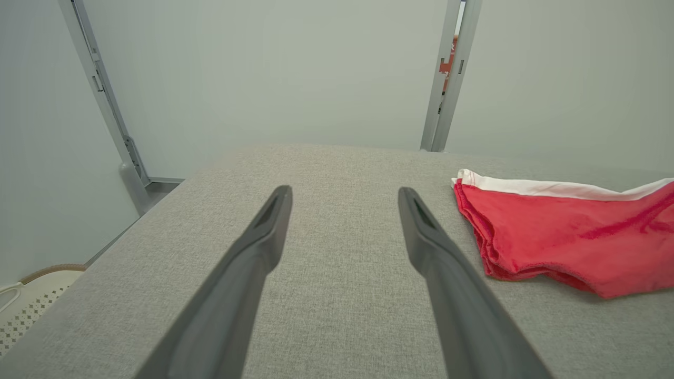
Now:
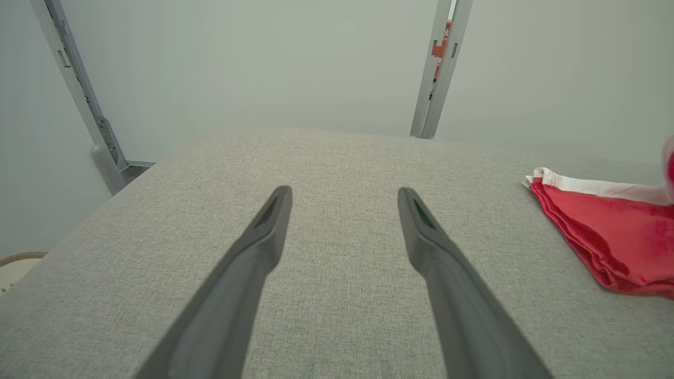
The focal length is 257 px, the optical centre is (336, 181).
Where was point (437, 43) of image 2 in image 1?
[444, 60]
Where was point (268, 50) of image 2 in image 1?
[284, 71]
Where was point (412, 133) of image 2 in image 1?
[422, 147]
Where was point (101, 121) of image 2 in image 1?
[126, 140]
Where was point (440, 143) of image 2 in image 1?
[452, 156]
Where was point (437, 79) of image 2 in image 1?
[445, 92]
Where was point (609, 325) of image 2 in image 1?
[618, 324]
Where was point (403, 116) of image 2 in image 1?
[413, 130]
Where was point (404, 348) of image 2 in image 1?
[427, 344]
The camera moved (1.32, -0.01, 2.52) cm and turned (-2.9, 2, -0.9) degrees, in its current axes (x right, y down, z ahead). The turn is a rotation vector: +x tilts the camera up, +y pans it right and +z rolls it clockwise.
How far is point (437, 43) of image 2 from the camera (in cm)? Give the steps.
Same point in image 1: (444, 60)
Lens distortion: small
Corrected for the turn = (444, 60) rotated by (2.9, -2, 0.9) degrees = (438, 47)
Shift in y = 47 - 43 = 4 px, too small to triangulate
Depth by eye: about 64.1 cm
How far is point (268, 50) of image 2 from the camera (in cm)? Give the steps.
Same point in image 1: (284, 71)
Lens distortion: small
Corrected for the turn = (284, 71) rotated by (2.9, -2, 0.9) degrees = (275, 53)
Shift in x = 275 - 268 = 7 px, too small to triangulate
Depth by eye: about 67.1 cm
